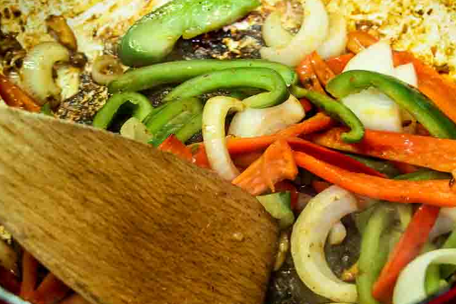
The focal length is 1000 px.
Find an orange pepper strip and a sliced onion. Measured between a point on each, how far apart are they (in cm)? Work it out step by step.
Orange pepper strip: pixel (424, 151), depth ≈ 41.6 cm
Sliced onion: pixel (315, 242), depth ≈ 40.9 cm
Difference across the image ≈ 5.9 cm
Depth difference = 41.6 − 40.9 = 0.7 cm
Straight-line distance = √(difference across the image² + depth difference²) = √(5.9² + 0.7²) = 5.9 cm
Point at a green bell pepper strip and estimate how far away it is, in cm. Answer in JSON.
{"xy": [190, 73], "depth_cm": 46.7}
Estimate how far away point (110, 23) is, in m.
0.504
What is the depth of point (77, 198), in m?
0.356
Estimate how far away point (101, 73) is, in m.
0.481
